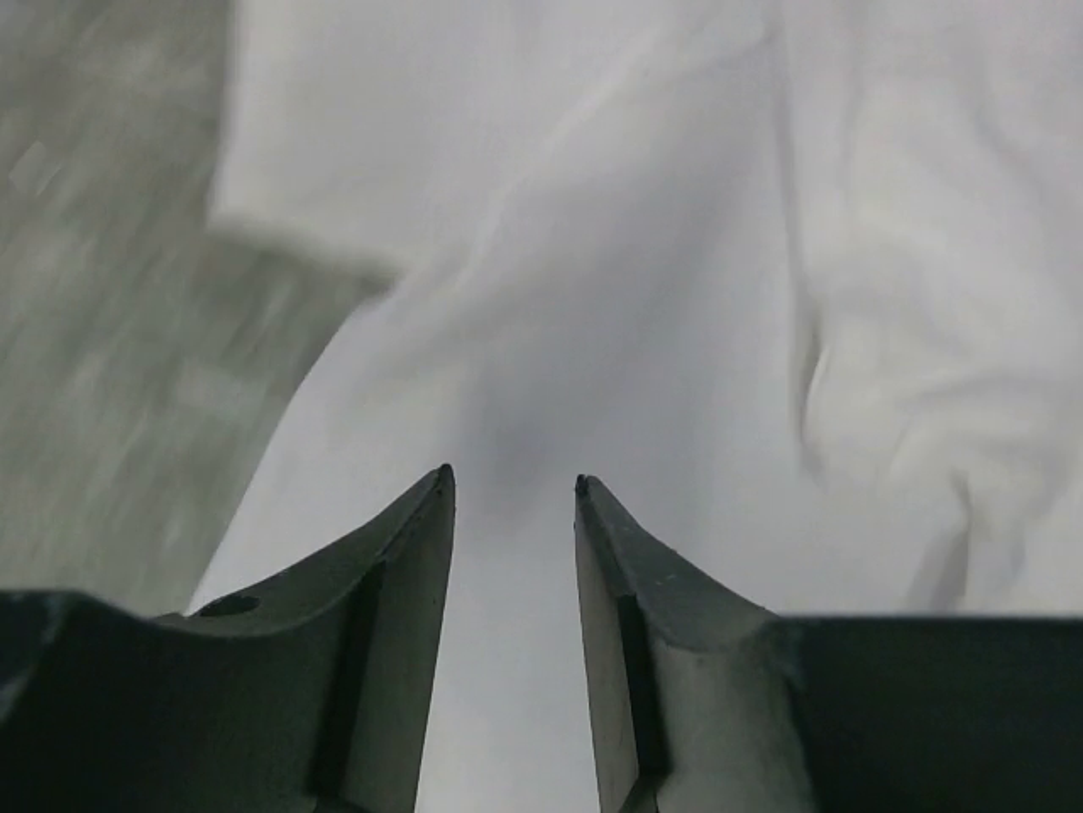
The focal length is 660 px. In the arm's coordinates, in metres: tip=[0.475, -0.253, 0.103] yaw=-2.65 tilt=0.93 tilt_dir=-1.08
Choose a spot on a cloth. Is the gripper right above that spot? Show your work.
Cloth: at (735, 258)
Going straight down, the gripper lands at: (521, 474)
Offset right in the picture: about 0.076 m
Offset up in the picture: about 0.078 m
Picture right, in the arm's axes = (cos(yaw), sin(yaw)) = (cos(-2.65), sin(-2.65)) = (-0.882, -0.472)
Picture up, in the arm's axes = (-sin(yaw), cos(yaw)) = (0.472, -0.882)
Move = offset right * picture right + offset up * picture up = 0.076 * (-0.882, -0.472) + 0.078 * (0.472, -0.882) = (-0.030, -0.105) m
Target = tip + move = (0.475, -0.253) + (-0.030, -0.105) = (0.445, -0.358) m
Length of the move = sqrt((-0.030)^2 + (-0.105)^2) = 0.109 m
Lined up (within 0.02 m)? 0.109 >= 0.02, so no
